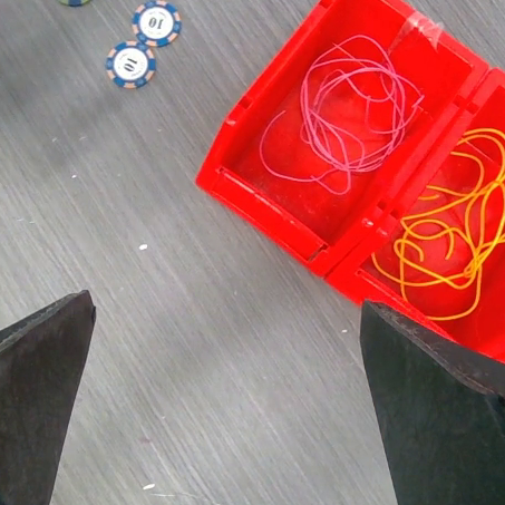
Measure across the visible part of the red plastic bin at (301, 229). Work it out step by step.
Physical size ≈ 18.1 cm
Opposite edges: (258, 227), (416, 13)
Apparent size = √((416 - 258)² + (227 - 13)²) = 266 px
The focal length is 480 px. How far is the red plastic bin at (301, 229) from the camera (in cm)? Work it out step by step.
Distance from the camera = focal length × physical size / apparent size = 480 × 18.1 / 266 = 32.7 cm
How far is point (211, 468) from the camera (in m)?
0.375
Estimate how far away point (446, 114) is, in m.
0.320
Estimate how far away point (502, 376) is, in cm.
8.6
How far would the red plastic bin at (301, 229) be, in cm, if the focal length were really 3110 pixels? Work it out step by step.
Distance from the camera = focal length × physical size / apparent size = 3110 × 18.1 / 266 = 211.6 cm
